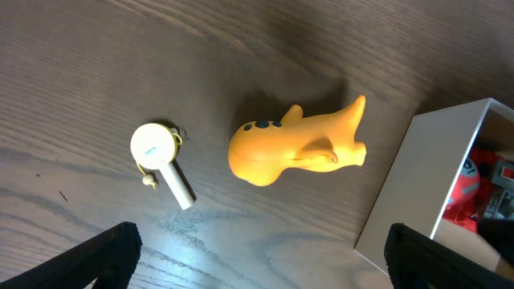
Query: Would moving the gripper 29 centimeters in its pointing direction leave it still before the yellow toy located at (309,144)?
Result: no
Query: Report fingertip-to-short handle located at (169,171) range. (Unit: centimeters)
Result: about 21.3 centimeters
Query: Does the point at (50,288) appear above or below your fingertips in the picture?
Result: below
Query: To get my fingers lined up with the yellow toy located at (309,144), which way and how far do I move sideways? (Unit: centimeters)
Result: 4.8 centimeters right
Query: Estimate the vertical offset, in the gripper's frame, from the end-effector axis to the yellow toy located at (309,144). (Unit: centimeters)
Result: 3.6 centimeters down
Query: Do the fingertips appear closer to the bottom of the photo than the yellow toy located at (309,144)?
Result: yes
